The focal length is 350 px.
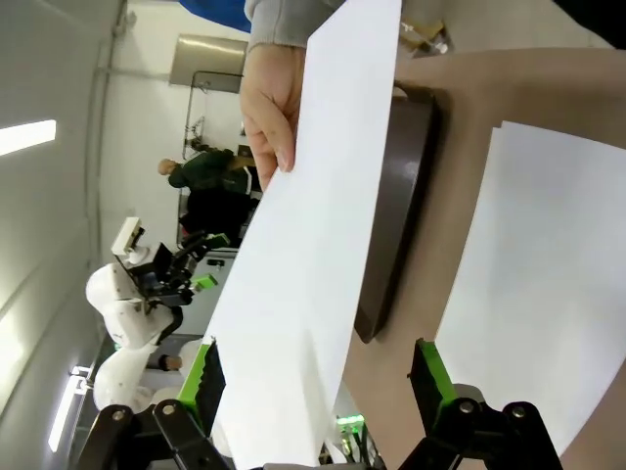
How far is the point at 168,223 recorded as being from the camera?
4098 mm

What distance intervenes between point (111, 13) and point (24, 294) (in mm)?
3221

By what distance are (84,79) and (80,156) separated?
837mm

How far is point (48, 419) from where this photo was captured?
2.210 metres

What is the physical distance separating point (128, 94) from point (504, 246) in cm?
425.3

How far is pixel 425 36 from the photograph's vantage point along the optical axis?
156.5cm

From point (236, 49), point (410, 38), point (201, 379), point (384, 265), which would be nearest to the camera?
point (201, 379)

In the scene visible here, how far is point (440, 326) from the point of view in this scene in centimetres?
40.4

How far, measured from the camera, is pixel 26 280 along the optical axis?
7.090ft

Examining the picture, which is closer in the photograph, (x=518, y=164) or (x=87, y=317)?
(x=518, y=164)

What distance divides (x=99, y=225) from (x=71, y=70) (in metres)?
2.024

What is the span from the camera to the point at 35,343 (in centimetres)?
224.0

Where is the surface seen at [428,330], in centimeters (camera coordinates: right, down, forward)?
(14.5, 11.0, 42.4)

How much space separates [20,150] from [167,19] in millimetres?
2308

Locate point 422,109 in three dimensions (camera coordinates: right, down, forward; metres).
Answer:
(0.151, -0.189, 0.459)

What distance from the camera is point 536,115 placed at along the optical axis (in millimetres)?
273

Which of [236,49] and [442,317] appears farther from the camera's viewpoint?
[236,49]

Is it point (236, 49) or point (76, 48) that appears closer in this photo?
point (76, 48)

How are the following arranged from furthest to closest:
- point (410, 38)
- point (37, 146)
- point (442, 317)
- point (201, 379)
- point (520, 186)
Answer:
point (37, 146), point (410, 38), point (442, 317), point (520, 186), point (201, 379)

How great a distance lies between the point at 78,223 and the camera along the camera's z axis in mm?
3276

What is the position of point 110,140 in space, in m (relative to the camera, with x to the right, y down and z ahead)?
(-2.424, -1.217, 3.571)

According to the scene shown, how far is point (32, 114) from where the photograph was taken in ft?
6.611

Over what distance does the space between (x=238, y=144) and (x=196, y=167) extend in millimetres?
877
